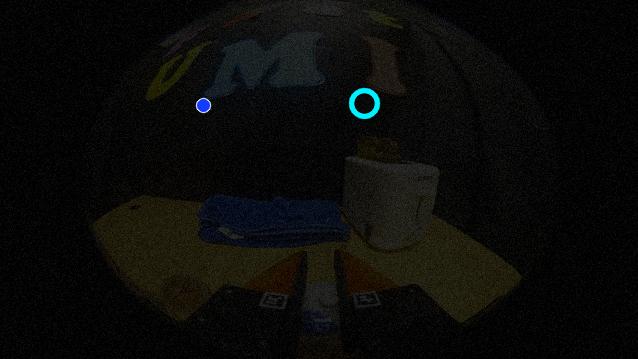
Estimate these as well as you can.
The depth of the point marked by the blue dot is 31.1 cm.
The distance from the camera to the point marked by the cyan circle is 38.6 cm.
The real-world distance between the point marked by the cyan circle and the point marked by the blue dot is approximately 46.4 cm.
